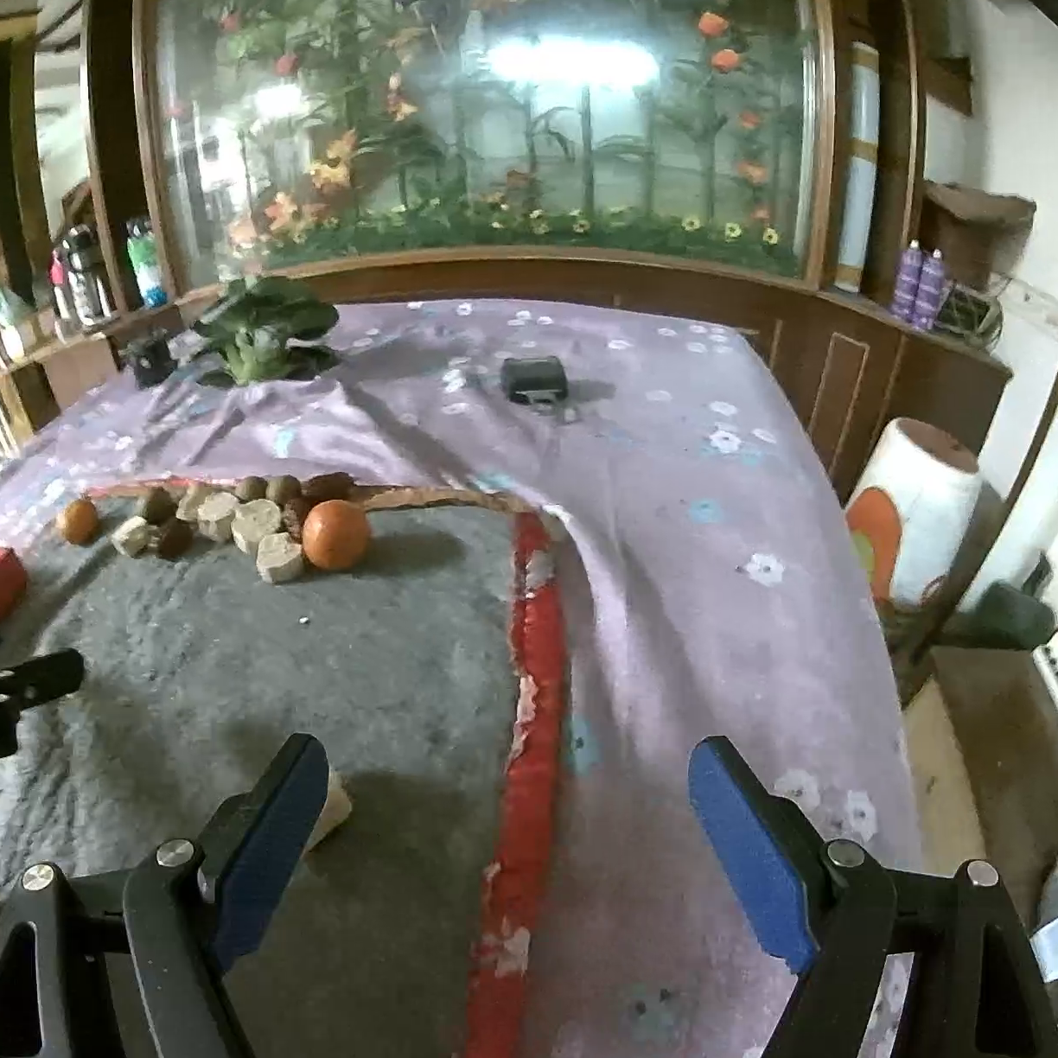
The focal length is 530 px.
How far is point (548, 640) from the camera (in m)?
0.224
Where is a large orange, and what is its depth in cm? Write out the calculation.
Pixel: (337, 528)
Edge pixels: (335, 500), (335, 570)
Apparent size = 570 - 500 = 70 px
Physical size ~ 3.4 cm
Distance from the camera = focal length * physical size / apparent size = 530 * 3.4 / 70 = 25.7 cm
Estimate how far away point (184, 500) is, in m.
0.285
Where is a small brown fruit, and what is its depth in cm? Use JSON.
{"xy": [78, 524], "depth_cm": 28.6}
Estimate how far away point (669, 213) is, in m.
1.024
